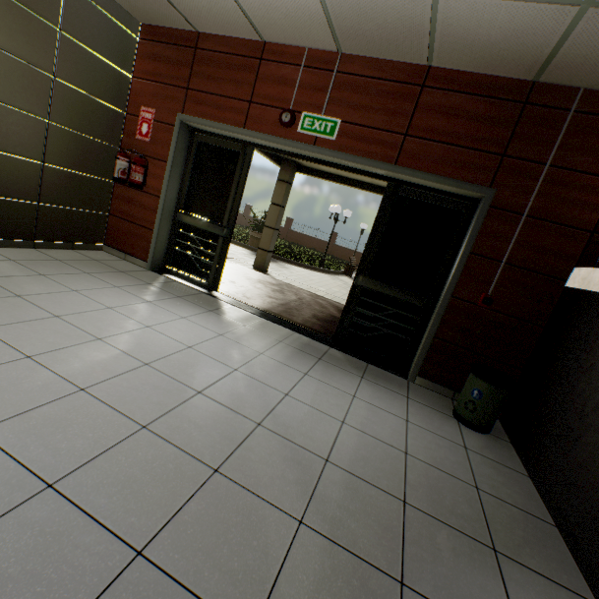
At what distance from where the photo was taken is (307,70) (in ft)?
12.2

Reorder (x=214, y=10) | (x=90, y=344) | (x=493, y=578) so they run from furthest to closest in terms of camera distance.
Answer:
(x=214, y=10), (x=90, y=344), (x=493, y=578)

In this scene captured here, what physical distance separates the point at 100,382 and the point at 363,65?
4010 mm

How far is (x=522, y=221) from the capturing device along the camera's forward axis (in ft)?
10.4

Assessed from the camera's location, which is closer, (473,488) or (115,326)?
(473,488)

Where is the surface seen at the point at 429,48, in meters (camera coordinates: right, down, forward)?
(1.26, -2.43, 3.02)

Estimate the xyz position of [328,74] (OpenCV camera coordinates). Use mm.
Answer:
(331, -2621, 3634)

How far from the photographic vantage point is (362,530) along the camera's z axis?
1.60m

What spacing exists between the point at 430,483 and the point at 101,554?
1.87 meters

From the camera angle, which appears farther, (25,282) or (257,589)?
(25,282)

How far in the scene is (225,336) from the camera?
132 inches

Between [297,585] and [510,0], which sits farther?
[510,0]

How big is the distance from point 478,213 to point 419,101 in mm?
1364

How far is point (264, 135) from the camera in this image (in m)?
3.96

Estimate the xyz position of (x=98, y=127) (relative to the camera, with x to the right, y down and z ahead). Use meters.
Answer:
(-2.79, -2.39, 4.37)

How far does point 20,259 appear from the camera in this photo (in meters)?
3.68

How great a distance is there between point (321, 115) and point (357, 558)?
406 centimetres

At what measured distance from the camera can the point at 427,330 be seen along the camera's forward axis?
12.0 ft

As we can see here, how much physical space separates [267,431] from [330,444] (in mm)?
455

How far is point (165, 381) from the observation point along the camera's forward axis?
2.29m

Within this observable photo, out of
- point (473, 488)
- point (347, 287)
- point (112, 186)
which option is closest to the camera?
point (473, 488)

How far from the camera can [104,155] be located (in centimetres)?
459

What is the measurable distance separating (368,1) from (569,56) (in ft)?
5.66
